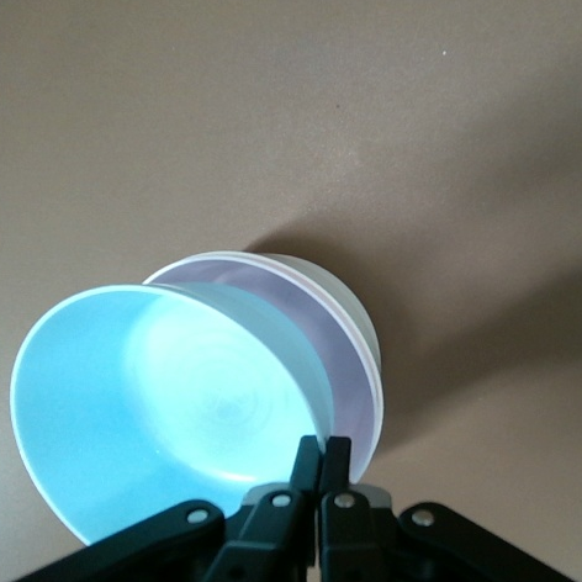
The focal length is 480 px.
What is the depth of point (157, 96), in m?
0.23
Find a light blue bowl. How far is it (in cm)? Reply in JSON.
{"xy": [160, 395], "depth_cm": 20.4}
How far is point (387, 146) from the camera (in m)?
0.21
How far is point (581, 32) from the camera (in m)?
0.18
